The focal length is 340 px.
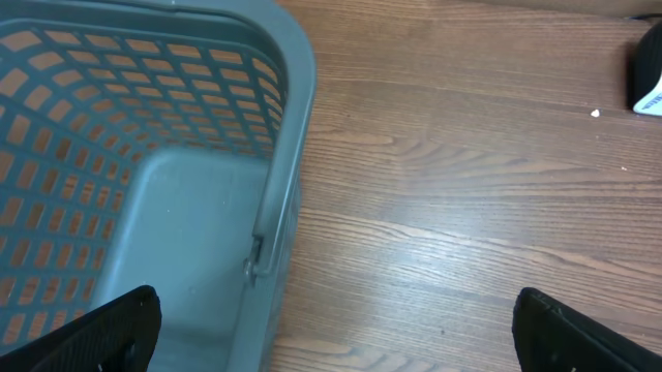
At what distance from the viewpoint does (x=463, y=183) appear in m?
0.46

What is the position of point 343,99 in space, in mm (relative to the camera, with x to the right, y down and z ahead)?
(16, -131, 503)

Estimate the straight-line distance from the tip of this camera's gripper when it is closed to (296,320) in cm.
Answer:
36.0

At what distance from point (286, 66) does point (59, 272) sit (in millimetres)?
358

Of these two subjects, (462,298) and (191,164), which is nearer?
(462,298)

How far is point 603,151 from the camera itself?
45.9 centimetres

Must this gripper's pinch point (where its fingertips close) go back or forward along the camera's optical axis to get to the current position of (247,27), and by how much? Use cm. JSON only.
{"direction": "forward", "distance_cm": 12.2}

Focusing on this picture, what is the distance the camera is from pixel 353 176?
0.47 m

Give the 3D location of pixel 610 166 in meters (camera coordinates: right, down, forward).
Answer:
(0.378, -0.028, 0.453)

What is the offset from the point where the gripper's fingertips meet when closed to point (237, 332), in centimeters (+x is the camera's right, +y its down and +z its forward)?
(-4.9, 4.1, 7.8)

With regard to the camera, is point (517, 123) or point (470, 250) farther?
point (517, 123)

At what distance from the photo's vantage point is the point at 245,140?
0.41 metres

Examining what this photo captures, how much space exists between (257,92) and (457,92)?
32.9 centimetres

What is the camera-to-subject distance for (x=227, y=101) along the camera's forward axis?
339mm

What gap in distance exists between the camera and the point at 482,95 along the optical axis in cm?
49.2

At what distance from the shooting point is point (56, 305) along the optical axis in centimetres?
36.6

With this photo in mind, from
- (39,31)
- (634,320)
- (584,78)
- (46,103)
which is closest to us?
(39,31)

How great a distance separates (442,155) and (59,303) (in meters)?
0.50

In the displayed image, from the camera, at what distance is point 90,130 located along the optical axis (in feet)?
1.20

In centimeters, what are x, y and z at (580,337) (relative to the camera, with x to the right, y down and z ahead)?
(5.0, 3.1, 6.8)

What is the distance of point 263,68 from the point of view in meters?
0.27

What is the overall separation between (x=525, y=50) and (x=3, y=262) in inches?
26.90

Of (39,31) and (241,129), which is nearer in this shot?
(39,31)

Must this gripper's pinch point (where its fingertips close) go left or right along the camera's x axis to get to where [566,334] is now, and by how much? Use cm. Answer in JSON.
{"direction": "right", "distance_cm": 5.1}

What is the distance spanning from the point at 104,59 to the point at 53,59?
56 mm

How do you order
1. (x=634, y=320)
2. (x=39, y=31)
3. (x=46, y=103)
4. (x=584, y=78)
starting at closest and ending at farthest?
1. (x=39, y=31)
2. (x=46, y=103)
3. (x=634, y=320)
4. (x=584, y=78)

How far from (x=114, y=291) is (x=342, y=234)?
0.31 metres
